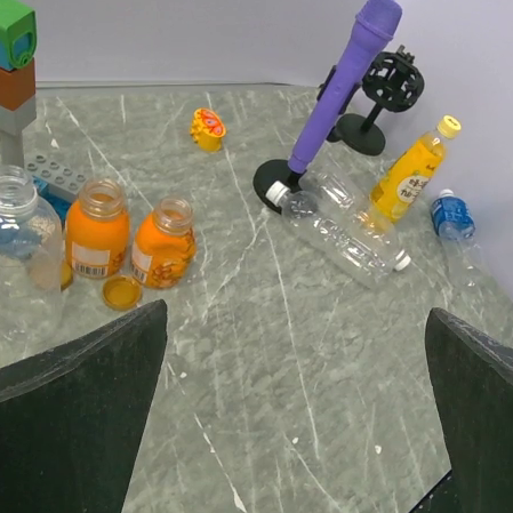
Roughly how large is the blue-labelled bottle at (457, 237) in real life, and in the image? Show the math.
True span: about 19.3 cm
Endpoints: (443, 190), (473, 286)
Apparent span = sqrt((473 - 443)^2 + (286 - 190)^2) = 101 px
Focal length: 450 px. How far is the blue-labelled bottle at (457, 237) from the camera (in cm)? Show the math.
Depth = focal length * true span / apparent span = 450 * 19.3 / 101 = 86.0 cm
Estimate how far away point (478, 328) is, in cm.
73.2
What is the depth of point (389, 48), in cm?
90.6
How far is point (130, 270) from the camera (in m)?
0.52
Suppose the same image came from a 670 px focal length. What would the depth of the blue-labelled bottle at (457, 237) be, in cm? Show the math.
Depth = focal length * true span / apparent span = 670 * 19.3 / 101 = 128.0 cm
